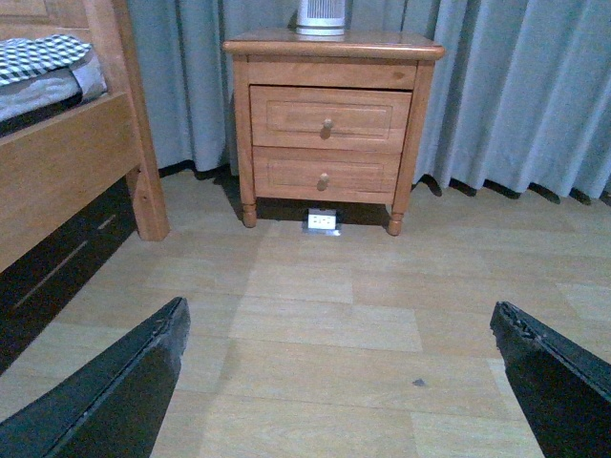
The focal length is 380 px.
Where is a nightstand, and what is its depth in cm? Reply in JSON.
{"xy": [331, 107], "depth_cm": 88.3}
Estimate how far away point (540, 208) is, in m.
1.258
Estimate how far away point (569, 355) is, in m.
0.077
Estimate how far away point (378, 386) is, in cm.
67.3
